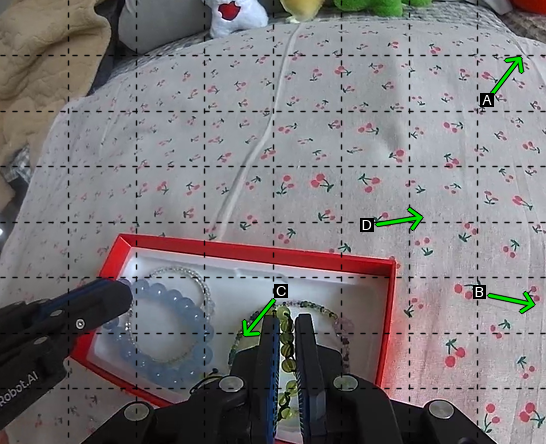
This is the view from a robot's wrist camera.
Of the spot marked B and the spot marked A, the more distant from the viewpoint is the spot marked A.
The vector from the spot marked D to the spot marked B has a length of 10 cm.
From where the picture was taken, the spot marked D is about 19 cm away.
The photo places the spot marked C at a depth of 15 cm.
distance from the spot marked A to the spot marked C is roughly 39 cm
